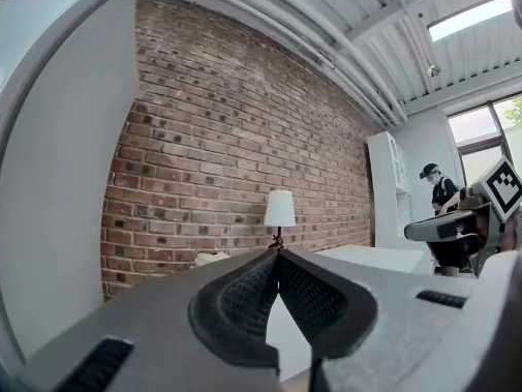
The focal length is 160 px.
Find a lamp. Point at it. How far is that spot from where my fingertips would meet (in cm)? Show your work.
Where the fingertips would meet: at (284, 246), depth: about 11.0 cm
Lamp: at (279, 211), depth: about 71.4 cm
Forward = object depth - fingertip depth = 71.4 - 11.0 = 60.4 cm
Right of the fingertips: about 1.9 cm
Down from the fingertips: about 11.6 cm
Straight-line distance = sqrt(forward^2 + right^2 + down^2) = sqrt(60.4^2 + 1.9^2 + 11.6^2) = 61.5 cm
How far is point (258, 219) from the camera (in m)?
0.816
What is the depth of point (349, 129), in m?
1.591
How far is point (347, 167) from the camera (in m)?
1.412
